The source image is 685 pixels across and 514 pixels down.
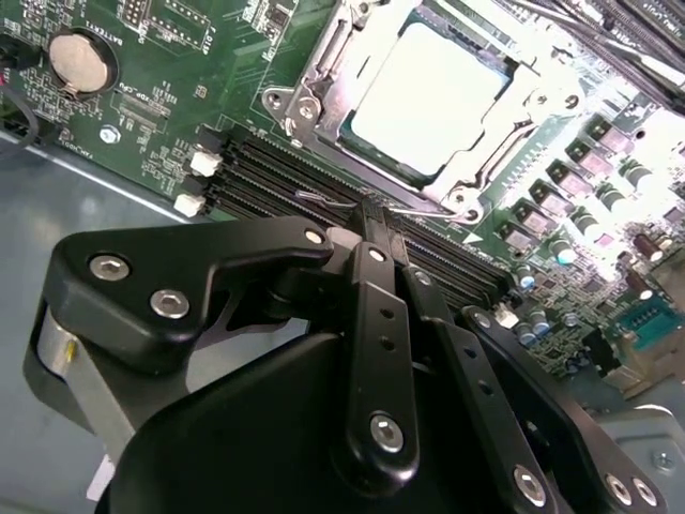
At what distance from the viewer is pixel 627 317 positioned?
21.0 cm

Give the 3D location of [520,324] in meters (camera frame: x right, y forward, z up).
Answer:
(0.092, 0.217, -0.036)

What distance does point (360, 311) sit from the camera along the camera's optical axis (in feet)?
0.29

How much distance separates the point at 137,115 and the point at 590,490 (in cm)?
18.2

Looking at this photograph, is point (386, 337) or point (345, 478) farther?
point (386, 337)

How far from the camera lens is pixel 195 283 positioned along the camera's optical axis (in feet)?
0.26

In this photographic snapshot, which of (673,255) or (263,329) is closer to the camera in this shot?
(263,329)

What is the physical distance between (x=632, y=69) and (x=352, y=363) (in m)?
0.15

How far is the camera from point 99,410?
0.225 feet

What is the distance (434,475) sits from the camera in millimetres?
68

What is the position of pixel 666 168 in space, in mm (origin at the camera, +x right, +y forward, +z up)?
(129, 167, 34)

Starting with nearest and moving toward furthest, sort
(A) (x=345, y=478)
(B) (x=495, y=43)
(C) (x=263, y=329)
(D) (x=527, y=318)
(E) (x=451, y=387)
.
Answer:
(A) (x=345, y=478) < (E) (x=451, y=387) < (C) (x=263, y=329) < (B) (x=495, y=43) < (D) (x=527, y=318)

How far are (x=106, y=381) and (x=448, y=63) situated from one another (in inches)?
5.30

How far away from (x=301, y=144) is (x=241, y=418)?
12.1 cm

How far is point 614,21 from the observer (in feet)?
0.45

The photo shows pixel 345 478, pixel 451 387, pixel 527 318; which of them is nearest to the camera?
pixel 345 478

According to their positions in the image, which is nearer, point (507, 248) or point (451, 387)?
point (451, 387)

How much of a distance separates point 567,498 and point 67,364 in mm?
95

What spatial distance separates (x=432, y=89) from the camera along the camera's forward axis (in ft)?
0.48

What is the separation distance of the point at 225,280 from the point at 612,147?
0.15 meters

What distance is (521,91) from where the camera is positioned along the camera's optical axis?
147 millimetres

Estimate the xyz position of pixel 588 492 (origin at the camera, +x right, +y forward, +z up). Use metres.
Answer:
(0.045, 0.076, -0.043)

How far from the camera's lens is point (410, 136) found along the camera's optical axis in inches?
6.17
